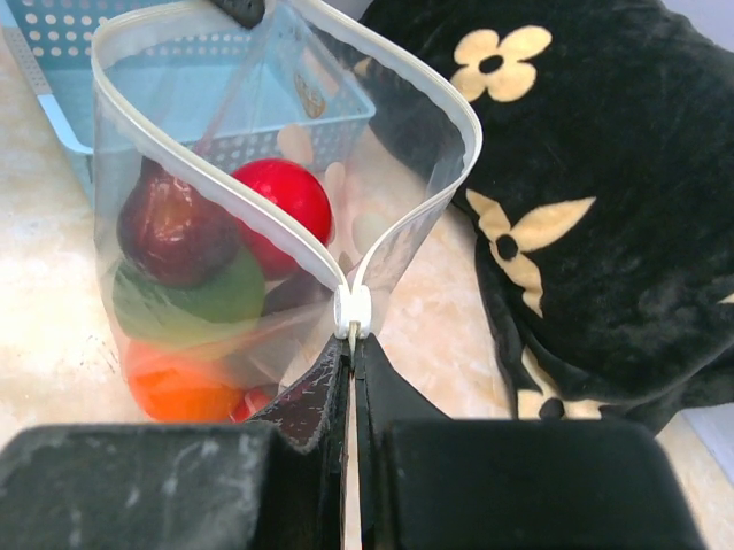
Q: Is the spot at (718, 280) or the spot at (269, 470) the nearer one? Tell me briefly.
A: That would be the spot at (269, 470).
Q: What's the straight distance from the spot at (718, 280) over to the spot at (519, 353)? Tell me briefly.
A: It's about 18.0 cm.
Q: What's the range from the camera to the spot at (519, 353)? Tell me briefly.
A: 46.3 cm.
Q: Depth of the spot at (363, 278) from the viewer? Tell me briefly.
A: It's about 13.8 cm away.
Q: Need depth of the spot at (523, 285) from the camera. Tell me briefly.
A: 45.6 cm.
